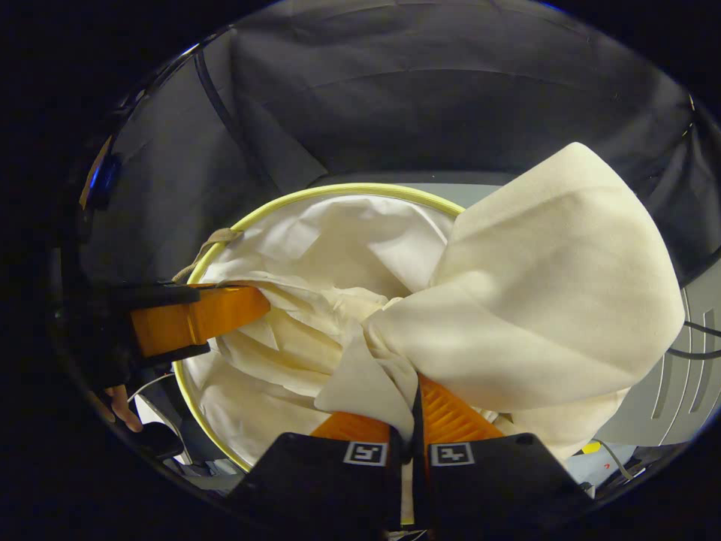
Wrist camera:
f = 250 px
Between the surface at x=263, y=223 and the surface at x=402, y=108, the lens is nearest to the surface at x=263, y=223.
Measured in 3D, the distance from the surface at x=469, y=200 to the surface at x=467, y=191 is 2.0in.
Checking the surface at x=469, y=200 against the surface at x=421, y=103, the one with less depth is the surface at x=421, y=103.
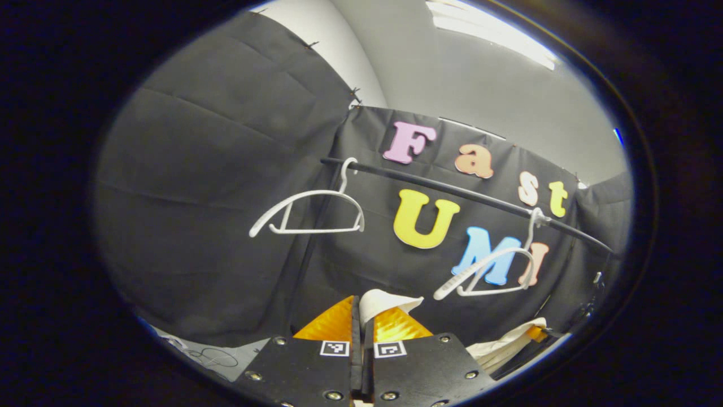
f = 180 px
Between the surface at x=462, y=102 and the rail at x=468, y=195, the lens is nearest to the rail at x=468, y=195.
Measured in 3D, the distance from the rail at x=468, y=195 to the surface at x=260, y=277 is 42.1in.
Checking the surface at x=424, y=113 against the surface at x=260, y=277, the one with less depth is the surface at x=260, y=277.
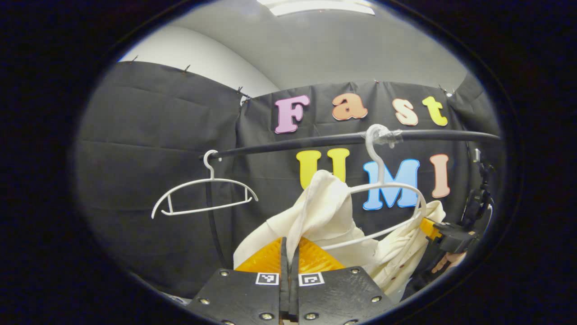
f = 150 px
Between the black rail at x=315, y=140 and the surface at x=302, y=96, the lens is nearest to the black rail at x=315, y=140.
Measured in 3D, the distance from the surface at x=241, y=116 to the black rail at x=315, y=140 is 44.5in.
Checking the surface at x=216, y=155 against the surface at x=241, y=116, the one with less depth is the surface at x=216, y=155.
